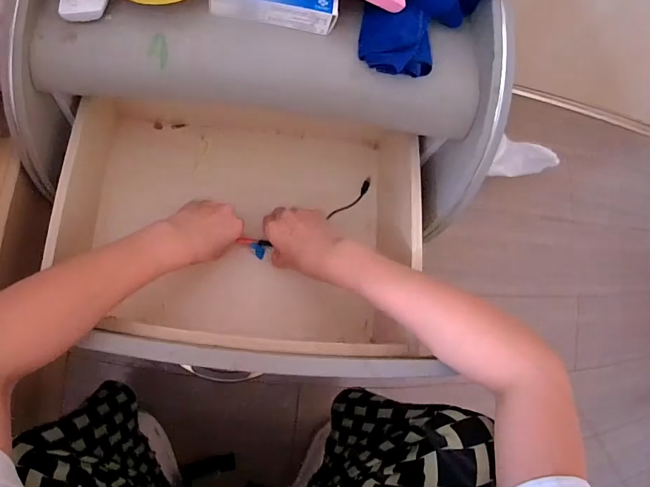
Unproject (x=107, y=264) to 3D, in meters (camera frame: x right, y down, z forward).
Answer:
(-0.178, 0.021, 0.330)

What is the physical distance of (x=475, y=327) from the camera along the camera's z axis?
347mm

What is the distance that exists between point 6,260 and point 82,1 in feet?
0.993

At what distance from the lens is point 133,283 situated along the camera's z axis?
1.153ft

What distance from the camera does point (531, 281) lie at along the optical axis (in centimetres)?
86.4

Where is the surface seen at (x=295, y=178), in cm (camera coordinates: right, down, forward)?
(-4.0, -8.7, 58.6)

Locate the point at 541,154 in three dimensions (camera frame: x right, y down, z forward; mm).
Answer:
(437, -162, 780)

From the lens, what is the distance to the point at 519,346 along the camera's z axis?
0.320m

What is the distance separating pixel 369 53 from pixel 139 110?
351mm

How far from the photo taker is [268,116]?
58.6cm

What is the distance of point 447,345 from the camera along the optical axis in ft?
1.203

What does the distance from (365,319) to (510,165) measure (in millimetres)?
458

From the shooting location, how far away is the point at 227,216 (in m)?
0.478

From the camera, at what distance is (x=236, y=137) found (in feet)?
1.900

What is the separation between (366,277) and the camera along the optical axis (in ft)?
1.393
